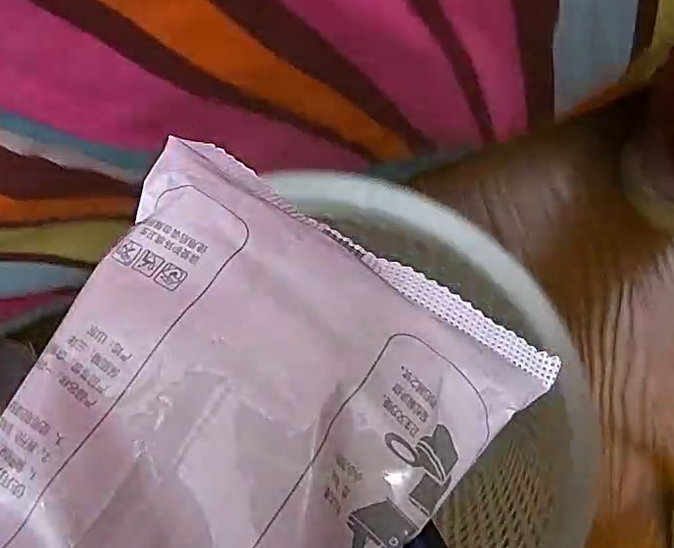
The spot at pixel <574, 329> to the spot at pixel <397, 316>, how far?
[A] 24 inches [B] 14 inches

[B] 14 inches

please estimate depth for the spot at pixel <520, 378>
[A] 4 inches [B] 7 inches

[A] 4 inches

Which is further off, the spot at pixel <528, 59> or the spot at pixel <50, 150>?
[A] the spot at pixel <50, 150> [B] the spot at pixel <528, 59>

[B] the spot at pixel <528, 59>

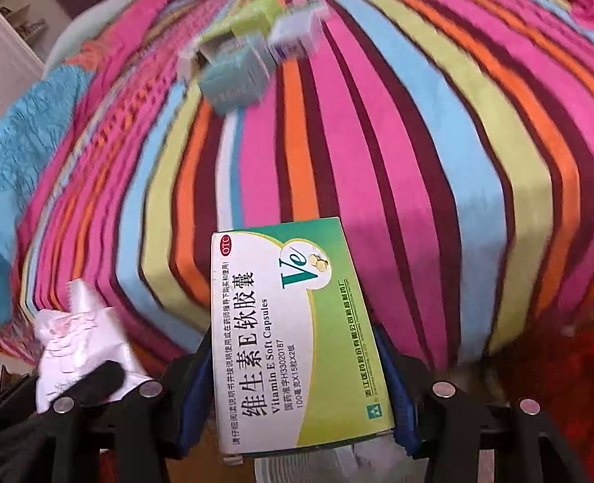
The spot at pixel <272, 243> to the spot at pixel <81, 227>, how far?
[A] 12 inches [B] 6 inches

[A] 12 inches

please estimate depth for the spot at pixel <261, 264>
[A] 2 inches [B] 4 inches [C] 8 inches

[B] 4 inches

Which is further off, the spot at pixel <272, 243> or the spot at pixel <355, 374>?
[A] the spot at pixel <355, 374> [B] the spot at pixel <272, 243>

[B] the spot at pixel <272, 243>

